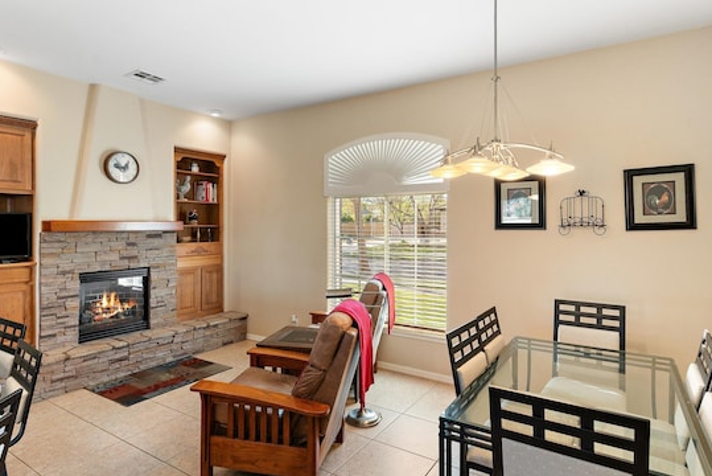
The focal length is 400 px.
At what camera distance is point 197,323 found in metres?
5.11

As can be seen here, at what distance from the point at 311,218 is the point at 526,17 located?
3.06 m

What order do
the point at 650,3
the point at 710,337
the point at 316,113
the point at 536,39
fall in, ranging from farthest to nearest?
the point at 316,113 → the point at 536,39 → the point at 650,3 → the point at 710,337

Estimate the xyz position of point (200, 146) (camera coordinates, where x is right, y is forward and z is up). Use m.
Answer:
(-2.08, 5.36, 1.23)

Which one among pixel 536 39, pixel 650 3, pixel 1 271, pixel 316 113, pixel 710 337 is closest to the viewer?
pixel 710 337

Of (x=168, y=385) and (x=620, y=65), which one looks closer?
(x=620, y=65)

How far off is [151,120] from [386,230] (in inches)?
122

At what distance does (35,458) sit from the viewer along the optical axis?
274cm

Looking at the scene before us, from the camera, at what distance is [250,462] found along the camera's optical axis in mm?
2424

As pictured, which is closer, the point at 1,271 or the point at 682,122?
the point at 682,122

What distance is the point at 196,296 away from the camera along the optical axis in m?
5.45

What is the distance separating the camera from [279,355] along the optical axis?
325 cm

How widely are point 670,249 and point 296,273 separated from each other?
3.75 meters

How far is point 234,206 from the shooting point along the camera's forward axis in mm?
5752

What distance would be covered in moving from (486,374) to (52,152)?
14.6 feet

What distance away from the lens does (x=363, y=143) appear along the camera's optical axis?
4.55m

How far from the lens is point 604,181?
3318 mm

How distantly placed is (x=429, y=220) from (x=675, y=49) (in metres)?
2.36

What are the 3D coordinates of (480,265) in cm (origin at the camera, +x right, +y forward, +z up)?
(119, 388, -26)

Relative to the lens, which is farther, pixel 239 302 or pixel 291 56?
pixel 239 302

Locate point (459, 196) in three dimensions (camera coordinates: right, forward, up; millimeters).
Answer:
(1011, 3976, 411)

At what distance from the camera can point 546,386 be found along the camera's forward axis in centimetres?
249

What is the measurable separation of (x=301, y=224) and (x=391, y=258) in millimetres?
1288
